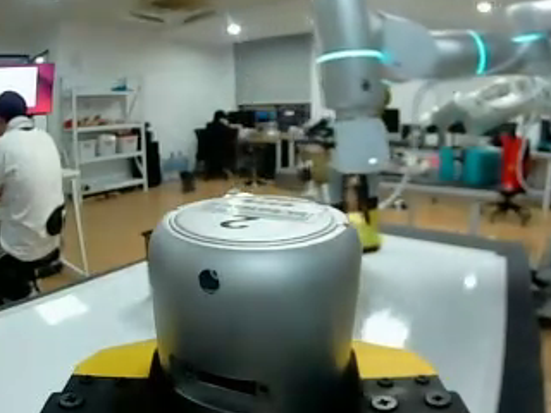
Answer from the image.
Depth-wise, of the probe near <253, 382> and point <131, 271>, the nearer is the probe near <253, 382>.
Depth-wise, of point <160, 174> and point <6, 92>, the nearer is point <6, 92>.
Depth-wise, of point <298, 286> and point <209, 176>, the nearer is point <298, 286>.
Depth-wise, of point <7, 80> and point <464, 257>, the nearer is point <464, 257>.
